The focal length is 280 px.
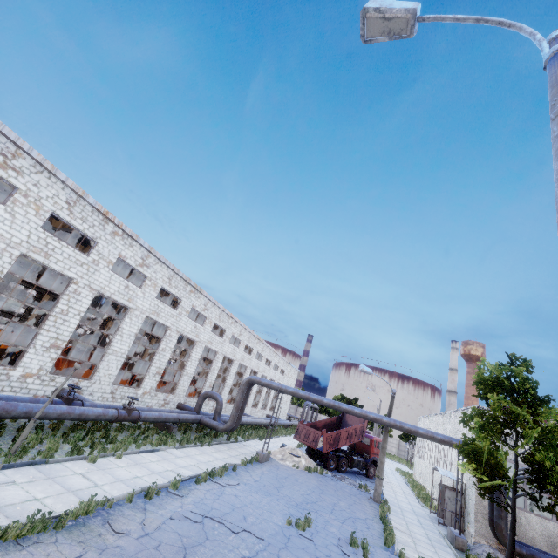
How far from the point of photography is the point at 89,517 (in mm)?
7633

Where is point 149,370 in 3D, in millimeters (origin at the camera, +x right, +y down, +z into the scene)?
(-10340, 7346, 22281)

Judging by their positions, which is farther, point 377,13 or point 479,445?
point 479,445

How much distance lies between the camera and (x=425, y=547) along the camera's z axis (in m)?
13.6

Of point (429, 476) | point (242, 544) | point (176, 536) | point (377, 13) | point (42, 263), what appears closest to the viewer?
point (377, 13)

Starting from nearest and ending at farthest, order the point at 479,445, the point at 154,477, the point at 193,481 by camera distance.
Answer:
the point at 154,477, the point at 193,481, the point at 479,445

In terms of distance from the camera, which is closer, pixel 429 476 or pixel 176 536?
pixel 176 536

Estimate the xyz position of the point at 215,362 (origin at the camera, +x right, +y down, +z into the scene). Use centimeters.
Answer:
(-706, 930, 3117)

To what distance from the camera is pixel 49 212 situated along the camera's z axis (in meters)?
14.3

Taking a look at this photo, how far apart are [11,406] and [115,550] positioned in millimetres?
7242

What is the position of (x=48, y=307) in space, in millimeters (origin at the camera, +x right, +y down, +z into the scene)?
(-26734, 3285, 32344)

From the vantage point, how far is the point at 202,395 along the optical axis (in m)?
23.9

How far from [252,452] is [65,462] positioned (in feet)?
47.4

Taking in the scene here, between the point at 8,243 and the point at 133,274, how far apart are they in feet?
51.6

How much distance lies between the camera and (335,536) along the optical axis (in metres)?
11.6

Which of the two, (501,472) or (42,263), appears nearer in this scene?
(501,472)

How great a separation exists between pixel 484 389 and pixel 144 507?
55.6 ft

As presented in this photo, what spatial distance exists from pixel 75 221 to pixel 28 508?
13.3 meters

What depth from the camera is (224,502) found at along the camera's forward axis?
11328 millimetres

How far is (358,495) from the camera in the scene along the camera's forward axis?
1948 cm

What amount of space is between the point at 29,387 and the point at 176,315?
10.7 m

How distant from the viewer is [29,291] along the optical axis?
151 feet

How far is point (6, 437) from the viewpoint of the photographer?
1072 cm
